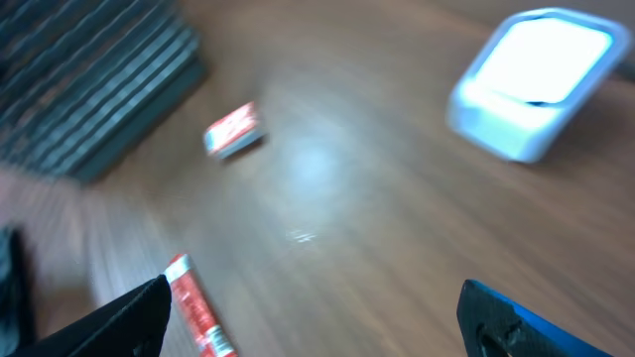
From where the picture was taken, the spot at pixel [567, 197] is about 31 cm away.
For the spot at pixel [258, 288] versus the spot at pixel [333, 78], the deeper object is the spot at pixel [333, 78].
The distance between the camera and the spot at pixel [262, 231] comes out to 40 cm.
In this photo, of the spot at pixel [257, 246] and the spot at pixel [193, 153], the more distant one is the spot at pixel [193, 153].
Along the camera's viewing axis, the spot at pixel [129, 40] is 47 cm out.
